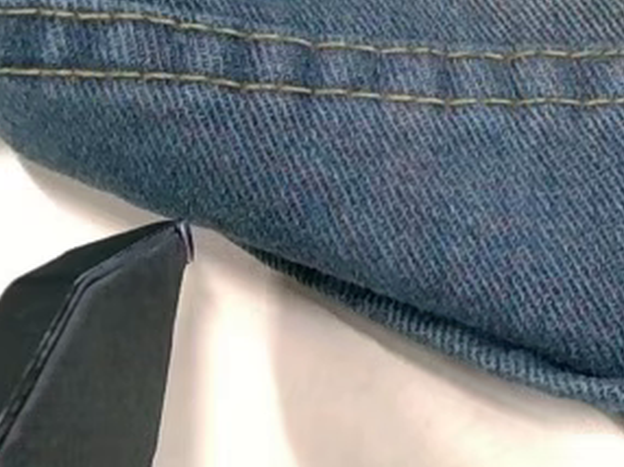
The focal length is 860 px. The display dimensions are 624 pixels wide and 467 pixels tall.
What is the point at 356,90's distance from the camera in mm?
95

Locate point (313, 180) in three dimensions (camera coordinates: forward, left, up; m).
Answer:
(0.094, 0.000, 0.006)

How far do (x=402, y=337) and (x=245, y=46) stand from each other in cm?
4.1

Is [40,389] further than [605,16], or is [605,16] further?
[605,16]

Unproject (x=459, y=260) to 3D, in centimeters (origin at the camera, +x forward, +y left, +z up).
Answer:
(9.2, -1.6, -0.3)

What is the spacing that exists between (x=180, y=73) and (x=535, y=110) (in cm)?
4.0

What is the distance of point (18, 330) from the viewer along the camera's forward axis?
0.249 feet

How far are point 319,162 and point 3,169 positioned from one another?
0.055 m

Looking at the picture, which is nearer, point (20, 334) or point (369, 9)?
point (20, 334)

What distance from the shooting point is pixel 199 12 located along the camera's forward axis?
0.098m

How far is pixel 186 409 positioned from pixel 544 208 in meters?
0.054

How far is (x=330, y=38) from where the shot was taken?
0.097 m

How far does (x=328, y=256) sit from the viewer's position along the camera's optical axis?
9.7cm

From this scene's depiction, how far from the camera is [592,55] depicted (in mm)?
94

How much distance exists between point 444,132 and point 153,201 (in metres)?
0.036

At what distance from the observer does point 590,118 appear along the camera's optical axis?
3.67 inches

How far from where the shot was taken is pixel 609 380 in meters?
0.092

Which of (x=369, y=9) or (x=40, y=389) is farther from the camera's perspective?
(x=369, y=9)

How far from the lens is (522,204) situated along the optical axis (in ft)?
0.305

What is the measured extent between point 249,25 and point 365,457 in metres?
0.054

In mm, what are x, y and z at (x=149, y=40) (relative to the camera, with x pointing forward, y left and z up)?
(98, 18, 22)
